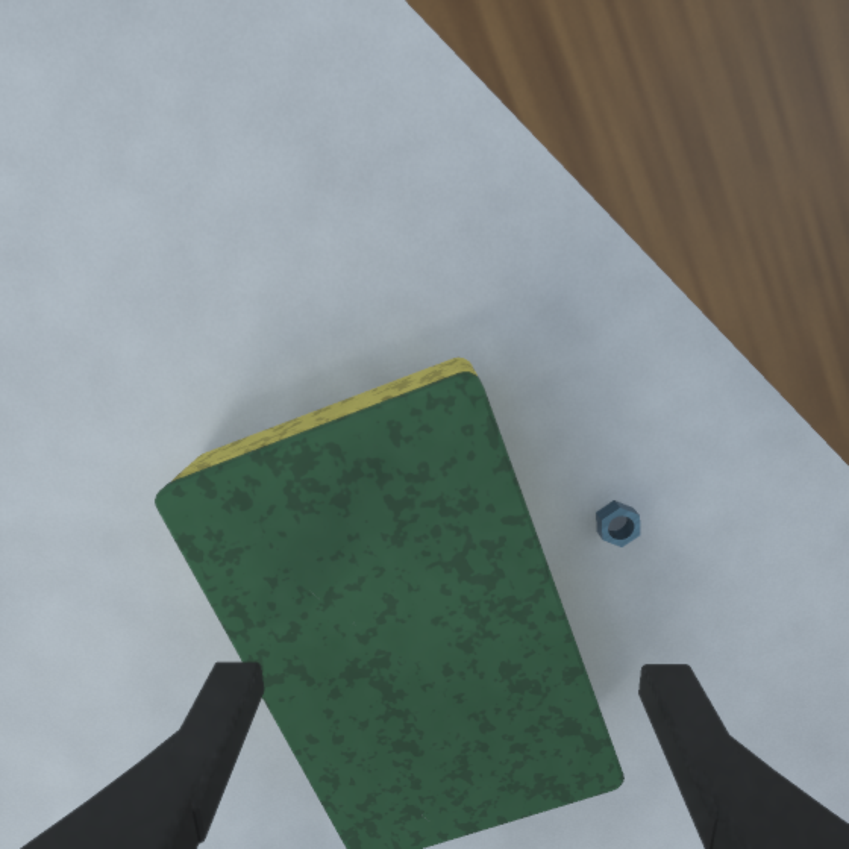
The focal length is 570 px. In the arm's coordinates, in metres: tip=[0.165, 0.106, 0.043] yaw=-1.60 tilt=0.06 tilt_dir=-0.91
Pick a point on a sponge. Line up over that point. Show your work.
Sponge: pixel (397, 611)
Going straight down, the gripper lands at: (445, 628)
Offset right in the image: about -0.011 m
Offset up in the image: about 0.005 m
Image right, in the arm's axes = (cos(yaw), sin(yaw)) = (cos(-1.60), sin(-1.60)) = (-0.029, -1.000)
Image up, in the arm's axes = (-sin(yaw), cos(yaw)) = (1.000, -0.029)
Move = offset right * image right + offset up * image up = -0.011 * (-0.029, -1.000) + 0.005 * (1.000, -0.029) = (0.005, 0.011) m
Goal = tip + move = (0.165, 0.106) + (0.005, 0.011) = (0.170, 0.117) m
Length of the move = sqrt(0.005^2 + 0.011^2) = 0.012 m
Lined up already (within 0.02 m)? 0.012 < 0.02, so yes
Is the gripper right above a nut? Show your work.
Nut: pixel (625, 531)
Going straight down, the gripper lands at: (445, 628)
Offset right in the image: about 0.047 m
Offset up in the image: about 0.011 m
Image right, in the arm's axes = (cos(yaw), sin(yaw)) = (cos(-1.60), sin(-1.60)) = (-0.029, -1.000)
Image up, in the arm's axes = (-sin(yaw), cos(yaw)) = (1.000, -0.029)
Move = offset right * image right + offset up * image up = 0.047 * (-0.029, -1.000) + 0.011 * (1.000, -0.029) = (0.010, -0.047) m
Goal = tip + move = (0.165, 0.106) + (0.010, -0.047) = (0.175, 0.059) m
Length of the move = sqrt(0.010^2 + (-0.047)^2) = 0.048 m
Lined up (within 0.02 m)? 0.048 >= 0.02, so no
